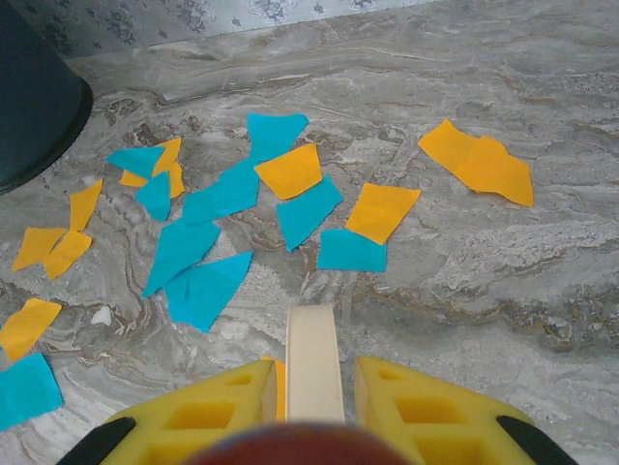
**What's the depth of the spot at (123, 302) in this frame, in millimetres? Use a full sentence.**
The distance from the camera to the spot at (123, 302) is 346 millimetres.

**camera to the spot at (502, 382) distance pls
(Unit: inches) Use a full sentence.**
The distance from the camera to the spot at (502, 382) is 9.7 inches.

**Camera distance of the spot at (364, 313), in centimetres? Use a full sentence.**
The distance between the lens and the spot at (364, 313) is 29.0 centimetres.

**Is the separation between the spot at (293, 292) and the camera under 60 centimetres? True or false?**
true

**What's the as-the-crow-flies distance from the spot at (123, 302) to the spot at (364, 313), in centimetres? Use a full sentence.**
The estimated distance from the spot at (364, 313) to the spot at (123, 302) is 22.1 centimetres.

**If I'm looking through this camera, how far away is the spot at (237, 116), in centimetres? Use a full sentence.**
The spot at (237, 116) is at a depth of 43.7 centimetres.

